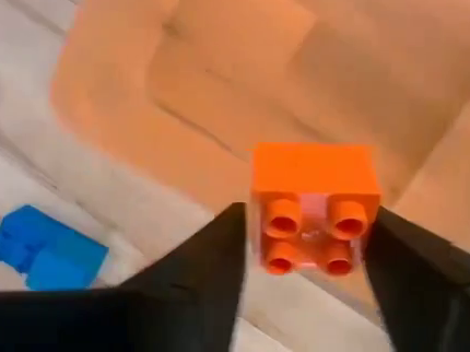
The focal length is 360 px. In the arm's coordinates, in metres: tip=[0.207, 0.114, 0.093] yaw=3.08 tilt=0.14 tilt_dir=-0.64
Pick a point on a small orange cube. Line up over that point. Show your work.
Small orange cube: at (312, 204)
Going straight down, the gripper lands at: (307, 217)
Gap right in the image ≈ 0.001 m
Gap up in the image ≈ 0.013 m
Image right, in the arm's axes = (cos(yaw), sin(yaw)) = (cos(3.08), sin(3.08)) = (-0.998, 0.062)
Image up, in the arm's axes = (-sin(yaw), cos(yaw)) = (-0.062, -0.998)
Move = gap right × image right + gap up × image up = 0.001 × (-0.998, 0.062) + 0.013 × (-0.062, -0.998) = (-0.002, -0.013) m
New position = tip + move = (0.207, 0.114) + (-0.002, -0.013) = (0.205, 0.101) m
Length of the move = √((-0.002)² + (-0.013)²) = 0.013 m
Lined up already (within 0.02 m)? 0.013 < 0.02, so yes
